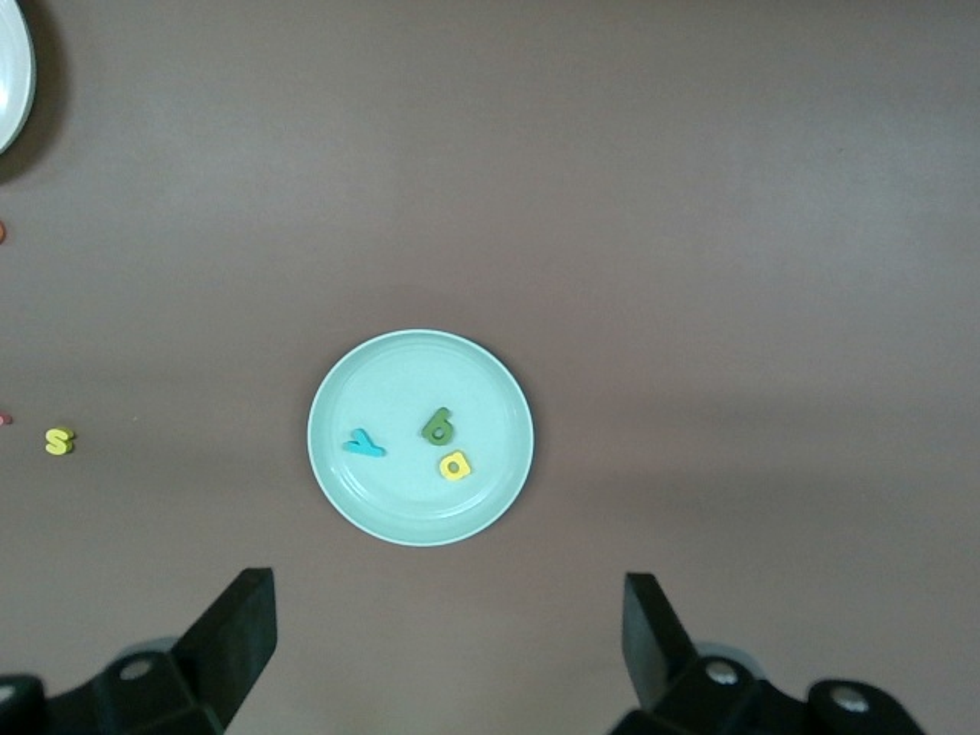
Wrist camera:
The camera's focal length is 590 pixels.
What forward advance puts the fingertips level with the blue plate seen at [420, 437]? (in meters) The remaining forward travel before the fingers are even with the blue plate seen at [420, 437] is 0.375 meters.
Relative to where the hand is now, is the blue plate seen at [420, 437] left or right? To reach the blue plate seen at [420, 437], the hand has to go left.
